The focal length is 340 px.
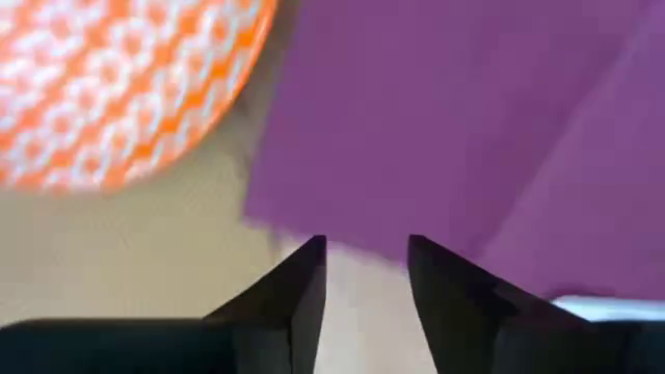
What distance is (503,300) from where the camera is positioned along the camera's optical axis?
0.207ft

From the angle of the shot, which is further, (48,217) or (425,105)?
(48,217)

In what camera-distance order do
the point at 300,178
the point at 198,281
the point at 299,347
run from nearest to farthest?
the point at 299,347 → the point at 300,178 → the point at 198,281

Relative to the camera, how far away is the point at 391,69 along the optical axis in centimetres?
13.6

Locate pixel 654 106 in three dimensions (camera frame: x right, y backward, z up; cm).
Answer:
(12.7, -13.2, 3.2)

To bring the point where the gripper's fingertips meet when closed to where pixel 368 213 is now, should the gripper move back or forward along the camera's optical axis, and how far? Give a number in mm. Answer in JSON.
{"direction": "forward", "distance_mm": 52}

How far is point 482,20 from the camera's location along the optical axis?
0.127 metres

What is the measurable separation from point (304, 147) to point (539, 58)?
10.0 cm

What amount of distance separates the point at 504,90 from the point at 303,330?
121 mm

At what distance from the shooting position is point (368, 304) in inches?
7.16

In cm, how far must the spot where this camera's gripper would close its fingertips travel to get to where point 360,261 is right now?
6.5

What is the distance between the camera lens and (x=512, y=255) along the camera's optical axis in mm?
154

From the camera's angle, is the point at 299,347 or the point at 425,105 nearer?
the point at 299,347

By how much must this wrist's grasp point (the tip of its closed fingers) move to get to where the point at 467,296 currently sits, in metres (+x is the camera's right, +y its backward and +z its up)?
(0.017, 0.042, -0.003)

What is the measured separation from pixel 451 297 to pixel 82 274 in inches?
8.21

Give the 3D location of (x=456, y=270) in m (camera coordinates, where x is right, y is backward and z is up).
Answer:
(0.029, -0.077, -0.019)

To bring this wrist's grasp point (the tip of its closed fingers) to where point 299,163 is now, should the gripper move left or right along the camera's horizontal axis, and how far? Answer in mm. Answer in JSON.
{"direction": "left", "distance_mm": 26}

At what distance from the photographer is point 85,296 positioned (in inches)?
7.77

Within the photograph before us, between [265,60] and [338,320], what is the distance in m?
0.139

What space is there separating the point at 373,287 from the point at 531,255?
0.251 feet

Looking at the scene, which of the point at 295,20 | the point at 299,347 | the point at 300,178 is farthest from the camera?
the point at 300,178

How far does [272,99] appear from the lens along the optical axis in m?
0.145

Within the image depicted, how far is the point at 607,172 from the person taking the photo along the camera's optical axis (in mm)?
143

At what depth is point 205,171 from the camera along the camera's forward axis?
0.527 feet

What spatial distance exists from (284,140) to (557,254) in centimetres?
13.4

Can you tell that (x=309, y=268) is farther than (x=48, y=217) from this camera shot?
No

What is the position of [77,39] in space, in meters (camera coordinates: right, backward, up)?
(-0.107, -0.140, 0.062)
